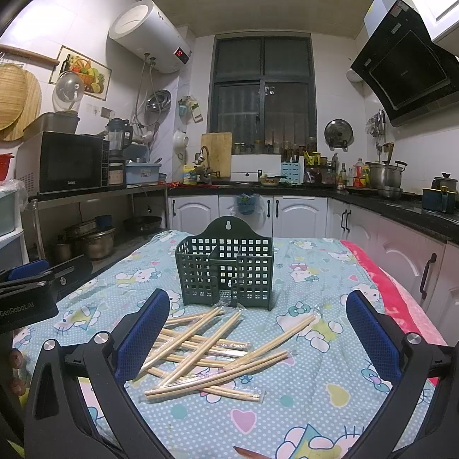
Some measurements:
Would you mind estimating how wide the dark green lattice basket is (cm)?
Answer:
I'd put it at 17.7 centimetres.
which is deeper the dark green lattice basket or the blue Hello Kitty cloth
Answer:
The dark green lattice basket.
